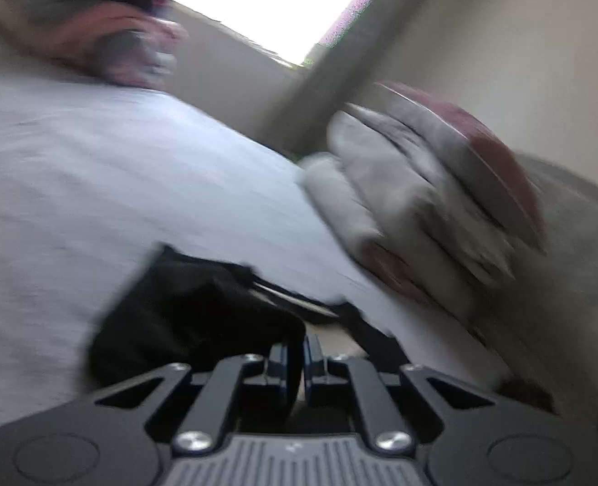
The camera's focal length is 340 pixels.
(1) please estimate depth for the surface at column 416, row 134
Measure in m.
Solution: It's about 0.843 m away.
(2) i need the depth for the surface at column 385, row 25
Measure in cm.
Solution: That's 204.6 cm.
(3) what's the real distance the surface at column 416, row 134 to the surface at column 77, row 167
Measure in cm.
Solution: I get 79.3 cm.
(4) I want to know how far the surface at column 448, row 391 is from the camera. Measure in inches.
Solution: Roughly 3.1 in.
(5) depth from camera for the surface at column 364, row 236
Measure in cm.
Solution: I'd estimate 72.2 cm.
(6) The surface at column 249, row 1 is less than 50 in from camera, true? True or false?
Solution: False.
